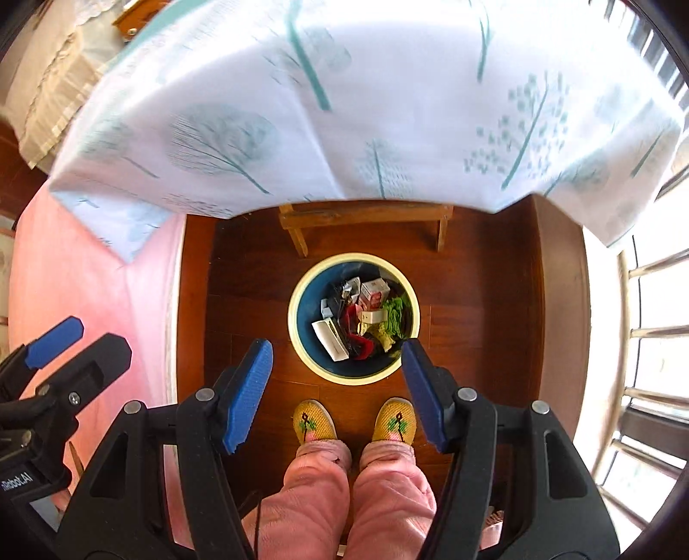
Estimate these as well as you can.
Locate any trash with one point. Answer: (x=362, y=319)
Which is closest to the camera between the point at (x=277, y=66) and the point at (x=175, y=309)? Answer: the point at (x=277, y=66)
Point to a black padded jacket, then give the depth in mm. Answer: I don't see a black padded jacket.
